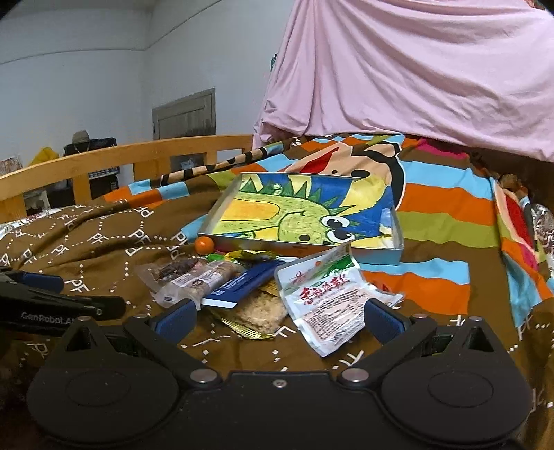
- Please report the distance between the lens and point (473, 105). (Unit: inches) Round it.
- Around 19 in.
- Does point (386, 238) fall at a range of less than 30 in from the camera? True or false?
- True
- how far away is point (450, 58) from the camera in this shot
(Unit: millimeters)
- It's 489 mm away.
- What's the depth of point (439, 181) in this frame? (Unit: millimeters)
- Around 503 mm.
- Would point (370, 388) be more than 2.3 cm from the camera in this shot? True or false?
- True
